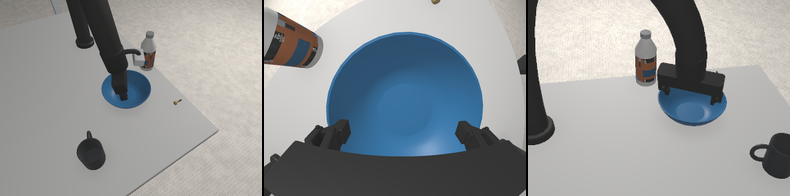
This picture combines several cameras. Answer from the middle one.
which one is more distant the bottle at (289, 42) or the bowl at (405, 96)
the bowl

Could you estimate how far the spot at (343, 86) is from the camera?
about 12.0 cm

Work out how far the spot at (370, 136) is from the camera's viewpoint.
about 15.3 cm

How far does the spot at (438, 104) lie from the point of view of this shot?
about 15.7 cm

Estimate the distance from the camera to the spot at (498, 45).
about 14.9 cm

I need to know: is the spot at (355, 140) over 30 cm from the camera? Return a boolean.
false

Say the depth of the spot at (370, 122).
about 15.8 cm

